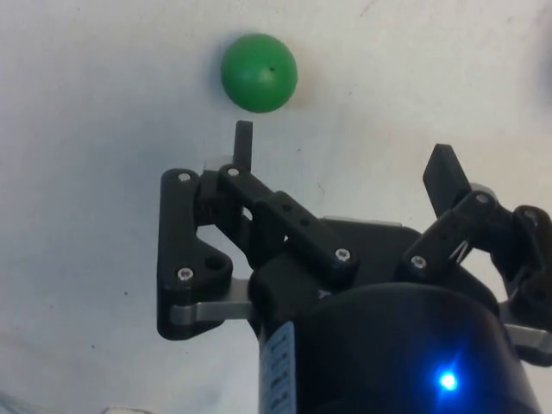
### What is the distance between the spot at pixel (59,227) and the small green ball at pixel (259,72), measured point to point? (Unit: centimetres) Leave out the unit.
21.8

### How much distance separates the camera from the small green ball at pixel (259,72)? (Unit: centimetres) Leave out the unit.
28.2

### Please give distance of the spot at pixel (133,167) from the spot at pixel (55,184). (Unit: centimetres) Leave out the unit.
6.0

